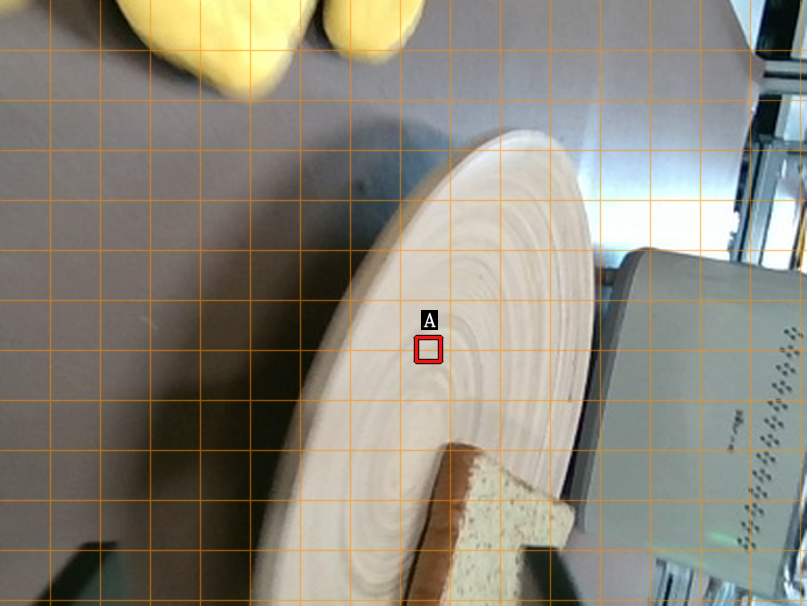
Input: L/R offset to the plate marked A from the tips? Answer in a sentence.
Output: I need to move sideways to line up with the plate marked A, and the move is 3 cm to the right.
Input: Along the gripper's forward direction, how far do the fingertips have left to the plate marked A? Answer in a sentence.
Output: Only counting the approach direction, the plate marked A is forward of the fingertip plane by 15 cm.
